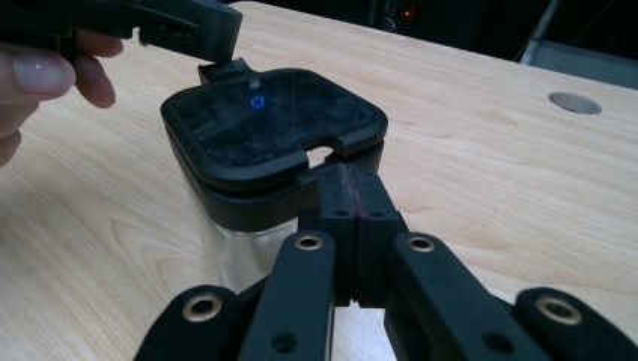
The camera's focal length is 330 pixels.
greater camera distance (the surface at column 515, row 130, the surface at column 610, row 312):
The surface at column 515, row 130
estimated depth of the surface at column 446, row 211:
21.4cm
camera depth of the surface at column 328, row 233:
8.0cm
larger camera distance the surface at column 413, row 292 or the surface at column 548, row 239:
The surface at column 548, row 239
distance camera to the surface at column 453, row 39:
146.4cm
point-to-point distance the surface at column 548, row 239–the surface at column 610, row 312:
4.6cm
